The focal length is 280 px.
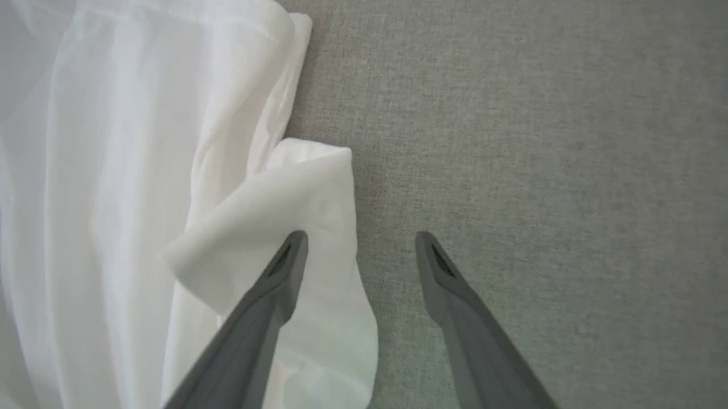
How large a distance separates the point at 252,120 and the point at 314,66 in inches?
1.86

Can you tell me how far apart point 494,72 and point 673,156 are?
0.091 m

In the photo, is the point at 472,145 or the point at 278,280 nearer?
the point at 278,280

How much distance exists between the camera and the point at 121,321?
128 millimetres

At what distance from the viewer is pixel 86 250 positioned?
13.6 cm

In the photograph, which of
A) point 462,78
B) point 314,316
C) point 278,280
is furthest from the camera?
point 462,78

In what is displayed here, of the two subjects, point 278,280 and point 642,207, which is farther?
point 642,207

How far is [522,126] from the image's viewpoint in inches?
5.18

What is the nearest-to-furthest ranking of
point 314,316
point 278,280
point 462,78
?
point 278,280 → point 314,316 → point 462,78

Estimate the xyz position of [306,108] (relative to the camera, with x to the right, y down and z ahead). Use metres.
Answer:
(-0.030, -0.051, 0.149)

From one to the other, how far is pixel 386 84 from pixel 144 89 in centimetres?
12.4

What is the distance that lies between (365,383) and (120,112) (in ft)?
0.596

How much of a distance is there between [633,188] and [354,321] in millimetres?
139

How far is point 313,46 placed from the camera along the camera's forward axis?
0.508ft

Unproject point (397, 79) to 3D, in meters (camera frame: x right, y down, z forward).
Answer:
(0.018, -0.064, 0.143)

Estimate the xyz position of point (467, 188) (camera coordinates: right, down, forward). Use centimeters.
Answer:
(4.9, -0.7, 13.1)

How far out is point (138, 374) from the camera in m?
0.125

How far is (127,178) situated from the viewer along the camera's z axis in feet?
0.449

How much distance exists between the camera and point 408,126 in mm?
139

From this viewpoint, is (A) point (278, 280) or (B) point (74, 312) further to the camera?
(B) point (74, 312)

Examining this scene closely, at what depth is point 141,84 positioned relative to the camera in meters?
0.141

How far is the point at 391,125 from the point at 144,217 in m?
0.128

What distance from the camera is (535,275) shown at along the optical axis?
123mm
